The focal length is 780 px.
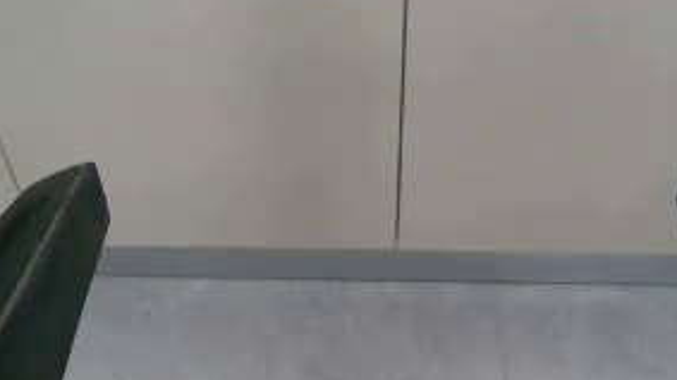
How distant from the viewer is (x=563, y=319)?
0.932 meters

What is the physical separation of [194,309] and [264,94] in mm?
331

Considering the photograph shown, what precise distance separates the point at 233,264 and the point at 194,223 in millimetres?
145

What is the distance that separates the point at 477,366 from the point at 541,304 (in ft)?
0.400

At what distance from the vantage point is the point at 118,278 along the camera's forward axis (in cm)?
96.6

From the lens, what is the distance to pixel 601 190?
2.615ft

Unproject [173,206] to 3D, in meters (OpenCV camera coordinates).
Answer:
(-0.174, 0.018, 0.819)

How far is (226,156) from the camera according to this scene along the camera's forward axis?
773 millimetres

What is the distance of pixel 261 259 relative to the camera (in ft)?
3.142

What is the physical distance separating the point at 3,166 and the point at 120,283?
236 millimetres

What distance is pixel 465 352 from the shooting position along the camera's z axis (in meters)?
0.900

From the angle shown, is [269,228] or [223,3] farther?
[269,228]

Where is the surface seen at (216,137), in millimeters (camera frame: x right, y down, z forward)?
(-118, -50, 756)

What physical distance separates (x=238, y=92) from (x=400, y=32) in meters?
0.158

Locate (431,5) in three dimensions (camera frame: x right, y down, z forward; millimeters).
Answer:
(77, -153, 658)

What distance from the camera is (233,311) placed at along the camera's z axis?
0.935 m

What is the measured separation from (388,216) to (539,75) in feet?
0.731

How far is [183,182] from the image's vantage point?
0.798 m

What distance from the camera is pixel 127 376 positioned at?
87.4 centimetres
